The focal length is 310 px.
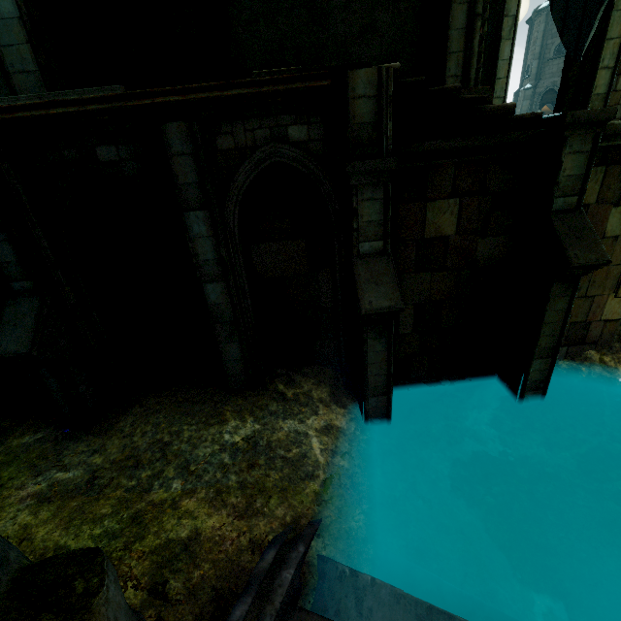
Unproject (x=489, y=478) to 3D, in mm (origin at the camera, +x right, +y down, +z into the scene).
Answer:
(3279, 3084, 5688)

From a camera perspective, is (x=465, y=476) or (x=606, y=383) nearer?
(x=465, y=476)

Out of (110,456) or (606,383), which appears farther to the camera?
(606,383)

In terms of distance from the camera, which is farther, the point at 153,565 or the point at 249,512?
the point at 249,512

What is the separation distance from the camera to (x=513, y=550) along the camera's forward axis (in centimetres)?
466

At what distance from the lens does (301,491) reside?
200 inches

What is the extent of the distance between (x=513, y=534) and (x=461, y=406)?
8.48 feet

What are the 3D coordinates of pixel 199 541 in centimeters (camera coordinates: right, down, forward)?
(-149, 310, 416)

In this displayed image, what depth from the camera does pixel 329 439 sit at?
604 centimetres

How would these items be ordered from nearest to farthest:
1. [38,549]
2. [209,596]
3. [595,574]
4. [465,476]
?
[209,596], [38,549], [595,574], [465,476]

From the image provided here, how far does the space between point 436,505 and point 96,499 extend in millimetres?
5403

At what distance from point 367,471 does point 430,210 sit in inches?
191

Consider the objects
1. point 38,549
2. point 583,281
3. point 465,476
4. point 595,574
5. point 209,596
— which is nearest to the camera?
point 209,596

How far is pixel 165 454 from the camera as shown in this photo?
536 centimetres

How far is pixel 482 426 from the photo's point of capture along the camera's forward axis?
259 inches

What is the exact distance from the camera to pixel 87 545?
4.04 metres

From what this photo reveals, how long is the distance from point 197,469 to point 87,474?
1.77m

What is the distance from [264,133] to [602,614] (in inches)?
315

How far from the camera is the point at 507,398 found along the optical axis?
7.09m

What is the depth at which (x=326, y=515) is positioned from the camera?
4848 mm

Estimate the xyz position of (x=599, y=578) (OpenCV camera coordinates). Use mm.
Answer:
(3991, 3709, 4293)

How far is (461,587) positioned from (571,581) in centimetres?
152

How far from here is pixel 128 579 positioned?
3.70 m
